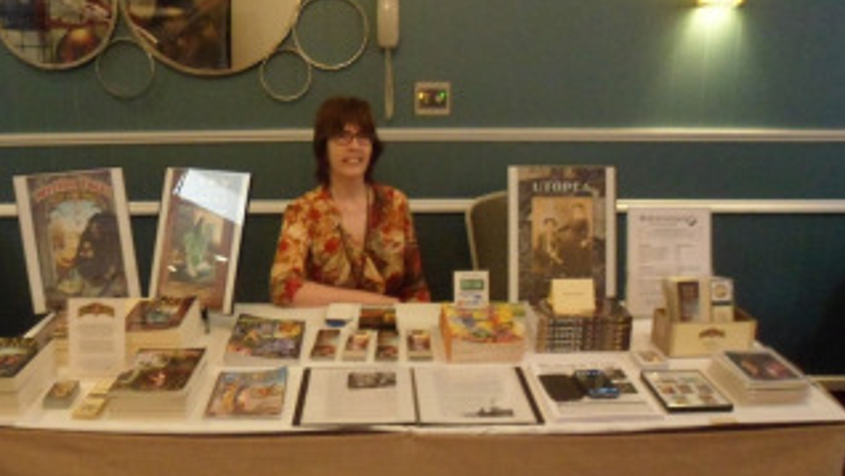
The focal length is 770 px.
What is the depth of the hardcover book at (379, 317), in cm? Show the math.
Opposite edges: (358, 319), (396, 319)
True span ≈ 10.2 cm
Span in pixels = 396 − 358 = 38 px
Depth = focal length × true span / span in pixels = 770 × 10.2 / 38 = 206.7 cm
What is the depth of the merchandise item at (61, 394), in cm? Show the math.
Opposite edges: (45, 394), (78, 394)
True span ≈ 6.8 cm
Span in pixels = 78 − 45 = 33 px
Depth = focal length × true span / span in pixels = 770 × 6.8 / 33 = 158.7 cm
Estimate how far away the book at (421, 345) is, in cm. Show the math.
Opposite edges: (419, 329), (419, 361)
True span ≈ 7.9 cm
Span in pixels = 361 − 329 = 32 px
Depth = focal length × true span / span in pixels = 770 × 7.9 / 32 = 190.1 cm
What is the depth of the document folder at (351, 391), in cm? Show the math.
Opposite edges: (303, 399), (414, 395)
True span ≈ 23.7 cm
Span in pixels = √((414 − 303)² + (399 − 395)²) = 111 px
Depth = focal length × true span / span in pixels = 770 × 23.7 / 111 = 164.4 cm
